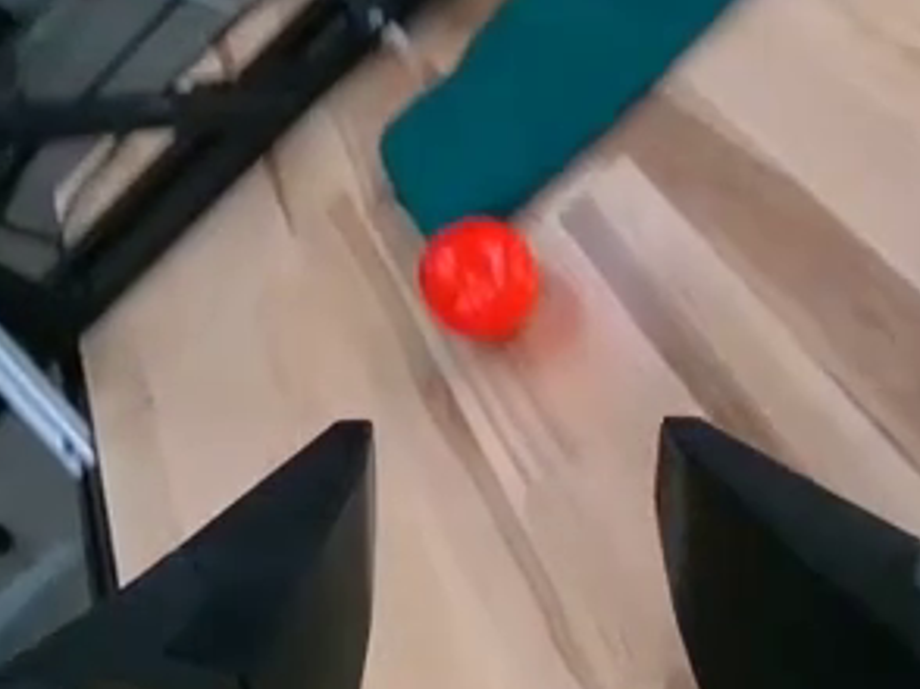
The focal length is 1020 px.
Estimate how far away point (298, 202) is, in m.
0.616
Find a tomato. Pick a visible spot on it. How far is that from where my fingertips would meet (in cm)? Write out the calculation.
Where the fingertips would meet: at (530, 459), depth ≈ 10.9 cm
Tomato: at (480, 267), depth ≈ 44.1 cm
Forward = object depth - fingertip depth = 44.1 - 10.9 = 33.2 cm
Right of the fingertips ≈ 1.0 cm
Down from the fingertips ≈ -2.7 cm
Total distance = sqrt(forward^2 + right^2 + down^2) = sqrt(33.2^2 + 1.0^2 + (-2.7)^2) = 33.3 cm
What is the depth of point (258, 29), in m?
0.738
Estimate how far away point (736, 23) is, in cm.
46.8
